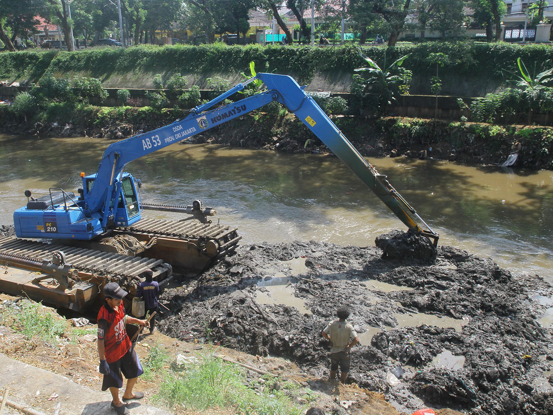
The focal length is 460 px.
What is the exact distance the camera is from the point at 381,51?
26.0m

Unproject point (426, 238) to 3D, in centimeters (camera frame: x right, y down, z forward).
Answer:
(329, 67, 1009)

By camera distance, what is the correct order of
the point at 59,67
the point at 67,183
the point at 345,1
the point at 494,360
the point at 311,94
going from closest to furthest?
the point at 494,360, the point at 67,183, the point at 311,94, the point at 345,1, the point at 59,67

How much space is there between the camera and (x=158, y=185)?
17826 mm

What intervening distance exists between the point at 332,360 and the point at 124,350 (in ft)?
9.48

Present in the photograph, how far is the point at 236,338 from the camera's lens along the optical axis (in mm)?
7614

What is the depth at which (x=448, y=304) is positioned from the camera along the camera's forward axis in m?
8.38

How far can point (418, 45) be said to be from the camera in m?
24.9

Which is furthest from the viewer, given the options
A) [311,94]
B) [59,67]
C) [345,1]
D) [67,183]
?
[59,67]

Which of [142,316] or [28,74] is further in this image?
[28,74]

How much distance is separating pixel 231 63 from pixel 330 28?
7.36m

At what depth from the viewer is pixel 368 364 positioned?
22.5ft

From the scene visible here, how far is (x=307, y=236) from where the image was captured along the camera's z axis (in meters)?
12.5

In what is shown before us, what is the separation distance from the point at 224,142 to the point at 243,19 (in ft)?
54.6

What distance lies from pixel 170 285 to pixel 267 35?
42102mm

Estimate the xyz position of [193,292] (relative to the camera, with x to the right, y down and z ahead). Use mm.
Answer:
(-1685, 1732, 9249)

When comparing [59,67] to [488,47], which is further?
[59,67]

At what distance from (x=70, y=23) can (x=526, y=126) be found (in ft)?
121

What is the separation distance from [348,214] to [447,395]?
27.1ft

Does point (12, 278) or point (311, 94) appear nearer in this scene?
point (12, 278)

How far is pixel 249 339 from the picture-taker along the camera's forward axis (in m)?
7.53

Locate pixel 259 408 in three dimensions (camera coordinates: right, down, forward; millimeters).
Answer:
(-190, 2235, 5087)

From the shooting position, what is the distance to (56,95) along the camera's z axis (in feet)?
98.2
